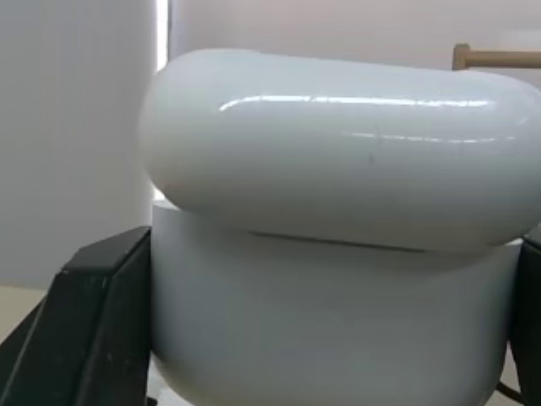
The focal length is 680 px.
Find the distance between the surface at column 302, row 155 and the camera. Answer in mm.
77 mm

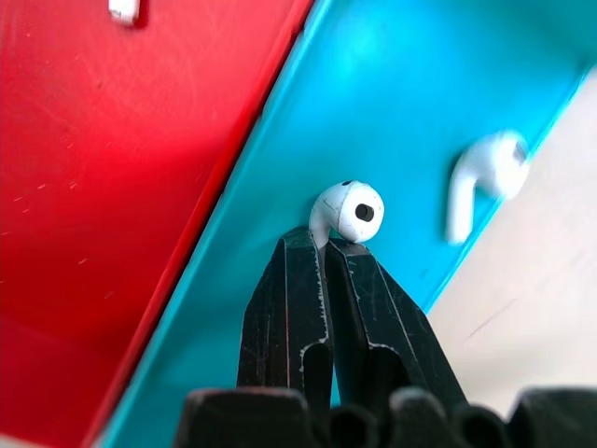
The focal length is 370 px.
Find the distance between the surface at column 422, row 286 and the camera. Answer in mm.
120 mm

